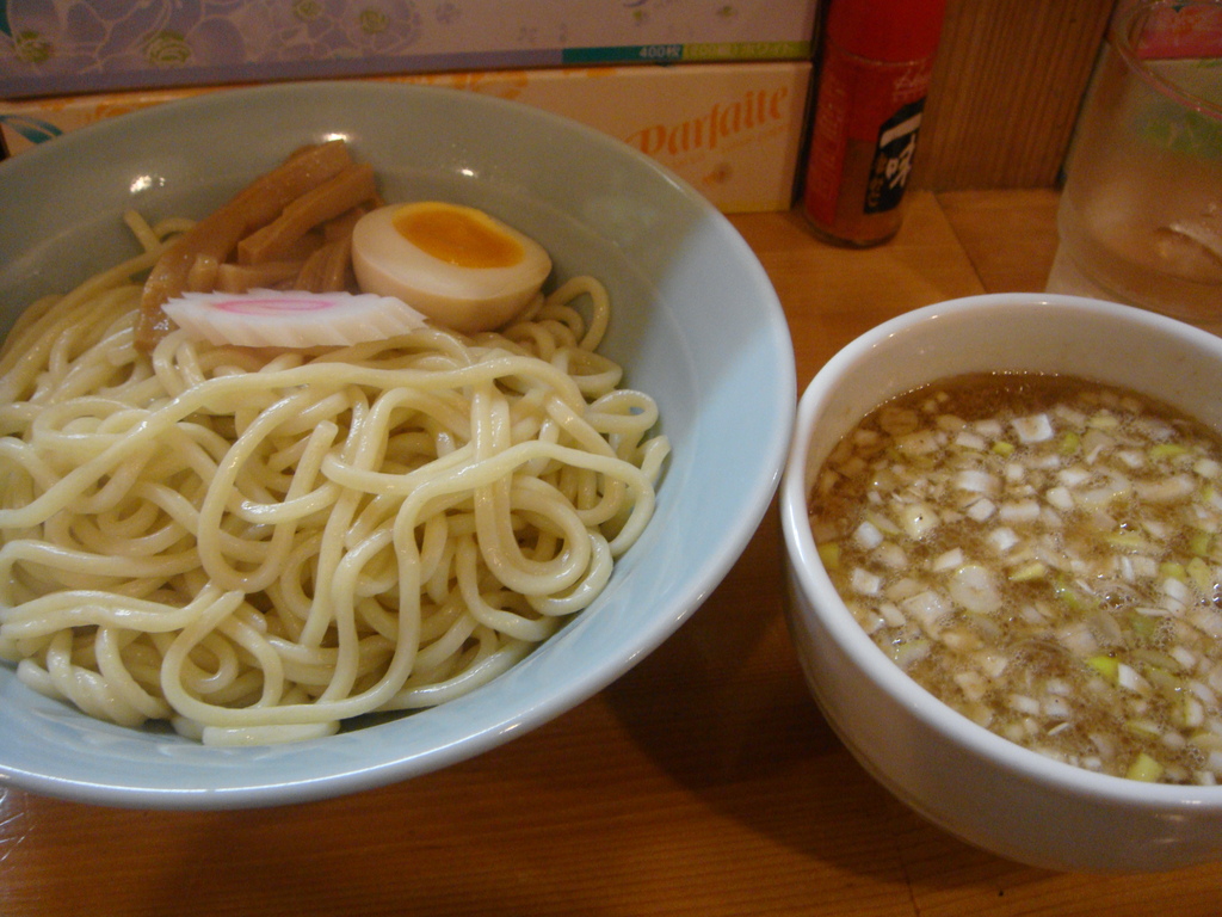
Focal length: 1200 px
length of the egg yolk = 1.4in.
